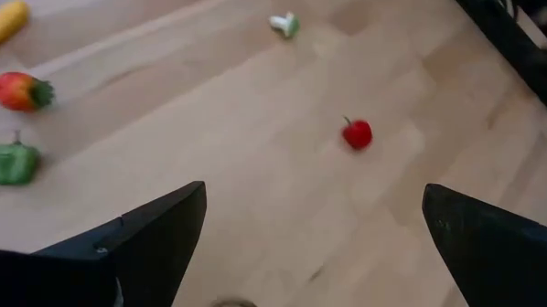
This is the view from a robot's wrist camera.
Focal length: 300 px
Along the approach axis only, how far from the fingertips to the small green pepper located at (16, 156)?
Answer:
114 millimeters or so.
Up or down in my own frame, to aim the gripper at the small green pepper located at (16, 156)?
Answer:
It's down.
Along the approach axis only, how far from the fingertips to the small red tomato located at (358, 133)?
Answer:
242 millimeters or so.
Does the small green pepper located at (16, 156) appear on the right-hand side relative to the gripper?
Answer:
No.
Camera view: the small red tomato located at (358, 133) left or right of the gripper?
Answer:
Right, that's it.
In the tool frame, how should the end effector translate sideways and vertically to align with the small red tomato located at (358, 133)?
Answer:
Move the gripper 85 millimeters to the right and 52 millimeters down.
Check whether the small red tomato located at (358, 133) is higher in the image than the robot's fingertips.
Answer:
Yes.
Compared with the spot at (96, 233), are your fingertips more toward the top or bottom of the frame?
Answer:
The fingertips are nearer the top of the frame than the spot at (96, 233).
